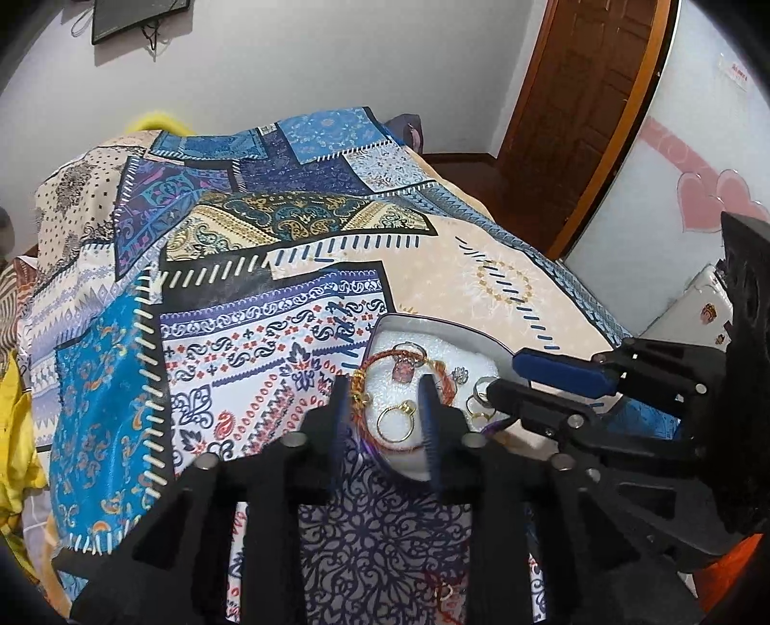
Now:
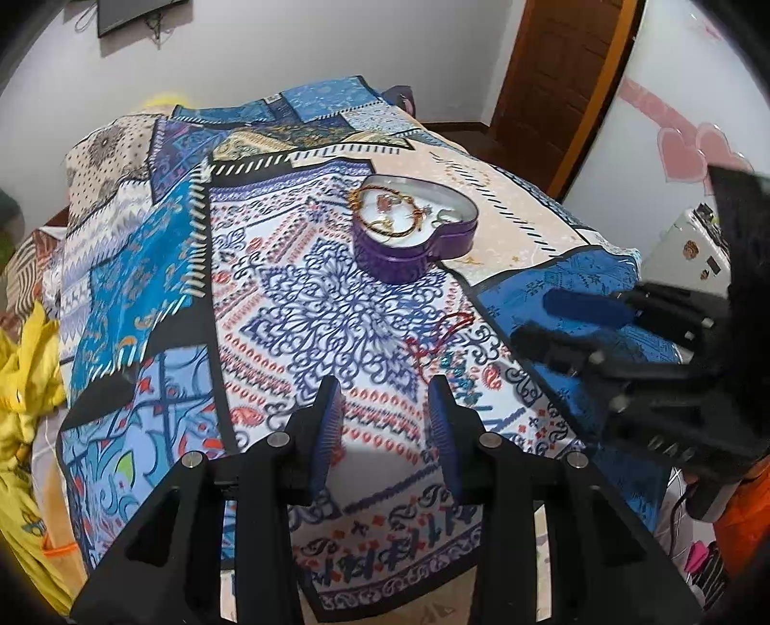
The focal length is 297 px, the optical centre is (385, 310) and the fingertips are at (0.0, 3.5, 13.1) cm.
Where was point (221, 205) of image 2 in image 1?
[177, 344]
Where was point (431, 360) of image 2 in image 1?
[452, 588]
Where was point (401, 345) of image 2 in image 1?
[418, 578]
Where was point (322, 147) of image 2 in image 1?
[314, 241]
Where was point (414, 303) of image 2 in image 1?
[436, 522]
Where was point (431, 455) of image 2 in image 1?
out of view
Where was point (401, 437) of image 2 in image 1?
out of view
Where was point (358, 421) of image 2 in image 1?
out of view
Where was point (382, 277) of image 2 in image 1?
[397, 482]
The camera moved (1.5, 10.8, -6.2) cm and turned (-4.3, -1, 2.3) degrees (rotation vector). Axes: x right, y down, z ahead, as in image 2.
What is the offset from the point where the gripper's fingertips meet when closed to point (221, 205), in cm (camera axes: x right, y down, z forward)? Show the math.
Match in image 1: (177, 344)
Lens distortion: too large to triangulate
Depth ~ 22.0 cm
Right of the camera ~ -14.5 cm
Down from the camera ~ -9.3 cm
From the fingertips = (right, down, depth) - fingertips = (-14.5, -9.3, 22.0) - (0.0, 3.5, 13.1) = (-14.5, -12.8, 8.9) cm
Between the fingers? no
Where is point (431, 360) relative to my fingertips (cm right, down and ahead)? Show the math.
Match in image 1: (452, 588)
Lens distortion: too large to triangulate
Depth ~ 17.2 cm
Right of the camera = (x - centre x) * depth / focal length = (431 - 385) * 17.2 / 297 = 2.7 cm
Down from the camera = (y - centre y) * depth / focal length = (360 - 310) * 17.2 / 297 = 2.9 cm
From the fingertips = (right, down, depth) - fingertips = (2.7, 2.9, 17.2) - (0.0, 3.5, 13.1) = (2.7, -0.6, 4.1) cm
Between the fingers? no
